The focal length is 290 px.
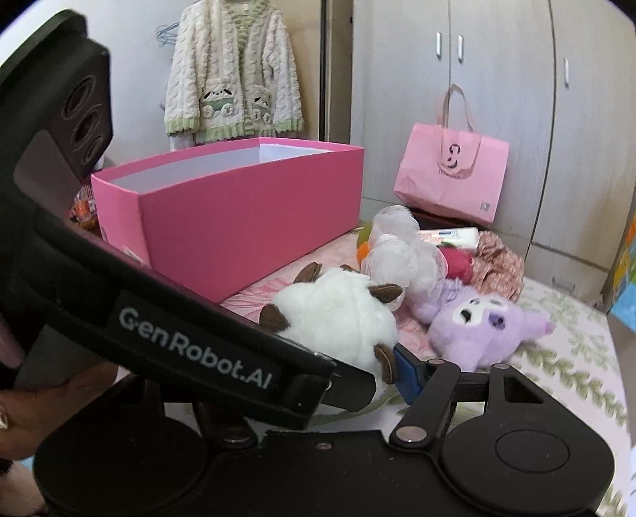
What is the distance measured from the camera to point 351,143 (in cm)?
100.8

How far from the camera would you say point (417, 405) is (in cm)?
6.9

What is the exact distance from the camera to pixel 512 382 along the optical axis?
7.5cm

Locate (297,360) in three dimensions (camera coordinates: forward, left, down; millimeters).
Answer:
(73, 6, 20)

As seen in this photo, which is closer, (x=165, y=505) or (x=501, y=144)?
(x=165, y=505)

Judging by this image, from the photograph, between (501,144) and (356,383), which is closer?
(356,383)

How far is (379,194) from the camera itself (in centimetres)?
104.5

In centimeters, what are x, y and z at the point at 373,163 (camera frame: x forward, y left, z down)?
(100.2, -18.3, -43.1)

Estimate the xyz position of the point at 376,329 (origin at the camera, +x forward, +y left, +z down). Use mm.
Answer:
(130, -24, 21)

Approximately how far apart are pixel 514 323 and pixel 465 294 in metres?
0.046

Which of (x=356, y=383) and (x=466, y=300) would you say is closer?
(x=356, y=383)

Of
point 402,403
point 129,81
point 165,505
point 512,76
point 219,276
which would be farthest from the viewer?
point 129,81

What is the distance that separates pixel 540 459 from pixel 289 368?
0.062 m

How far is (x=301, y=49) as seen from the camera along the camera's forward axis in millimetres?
995

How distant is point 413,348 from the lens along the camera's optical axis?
211 mm

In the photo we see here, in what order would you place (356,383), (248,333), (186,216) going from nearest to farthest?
(248,333) < (356,383) < (186,216)

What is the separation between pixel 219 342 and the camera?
2.42 inches

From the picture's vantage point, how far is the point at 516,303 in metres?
0.260

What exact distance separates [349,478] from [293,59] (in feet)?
4.323

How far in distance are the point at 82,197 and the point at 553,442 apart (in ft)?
4.520

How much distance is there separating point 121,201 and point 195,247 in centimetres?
7.3

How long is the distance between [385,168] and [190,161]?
2.560 ft

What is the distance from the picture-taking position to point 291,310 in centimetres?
13.7
